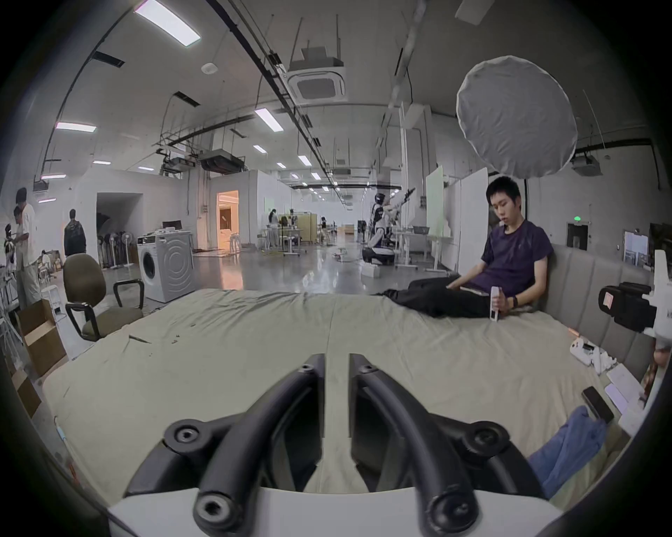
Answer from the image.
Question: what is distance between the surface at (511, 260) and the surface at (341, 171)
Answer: About 24.5 ft

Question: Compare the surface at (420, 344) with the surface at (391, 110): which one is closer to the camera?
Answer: The surface at (420, 344)

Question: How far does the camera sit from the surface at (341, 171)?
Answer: About 23.6 ft

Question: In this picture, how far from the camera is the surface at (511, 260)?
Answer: About 2.5 ft

